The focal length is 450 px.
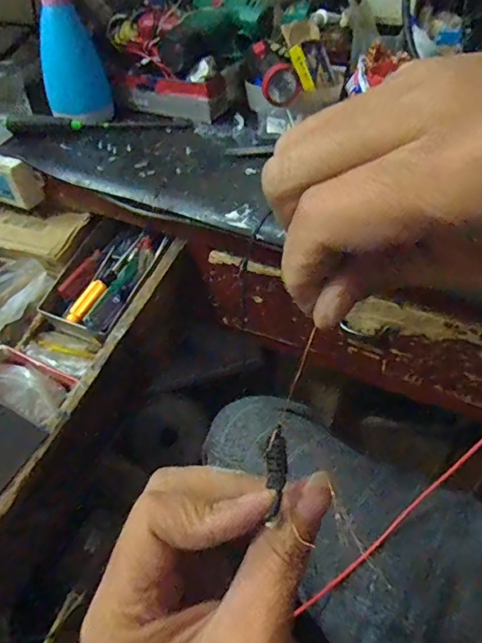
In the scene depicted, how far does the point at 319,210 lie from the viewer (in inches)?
4.83

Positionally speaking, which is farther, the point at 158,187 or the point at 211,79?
the point at 211,79

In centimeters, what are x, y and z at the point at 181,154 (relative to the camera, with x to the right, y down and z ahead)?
(-7.2, -20.2, 54.7)

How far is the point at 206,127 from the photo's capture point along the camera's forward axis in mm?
580

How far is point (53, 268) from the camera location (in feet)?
1.870

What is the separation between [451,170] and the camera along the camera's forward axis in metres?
0.106

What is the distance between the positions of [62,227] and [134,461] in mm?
313

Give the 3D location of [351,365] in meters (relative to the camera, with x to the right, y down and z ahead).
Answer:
(0.106, 0.042, 0.428)

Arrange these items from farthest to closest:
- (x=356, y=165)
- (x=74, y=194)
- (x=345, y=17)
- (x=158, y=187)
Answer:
(x=345, y=17)
(x=74, y=194)
(x=158, y=187)
(x=356, y=165)

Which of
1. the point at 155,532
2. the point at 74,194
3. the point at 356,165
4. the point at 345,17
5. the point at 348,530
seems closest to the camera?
the point at 356,165

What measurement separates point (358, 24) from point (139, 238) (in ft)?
1.546

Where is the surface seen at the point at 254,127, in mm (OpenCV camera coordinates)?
(18, -248, 575)

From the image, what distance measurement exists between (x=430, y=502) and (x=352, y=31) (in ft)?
2.207

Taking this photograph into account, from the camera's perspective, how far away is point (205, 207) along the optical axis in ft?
1.607

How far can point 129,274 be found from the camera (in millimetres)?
550

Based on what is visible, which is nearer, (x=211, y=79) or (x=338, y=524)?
(x=338, y=524)

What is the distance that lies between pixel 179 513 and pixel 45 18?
63.7 cm

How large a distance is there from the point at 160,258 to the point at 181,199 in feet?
0.266

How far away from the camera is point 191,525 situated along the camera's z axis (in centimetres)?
15.1

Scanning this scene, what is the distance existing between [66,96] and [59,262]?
0.231 meters

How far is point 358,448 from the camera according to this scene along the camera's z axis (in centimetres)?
41.6

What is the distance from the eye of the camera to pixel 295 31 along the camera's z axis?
61.5 cm

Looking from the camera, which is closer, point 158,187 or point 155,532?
point 155,532
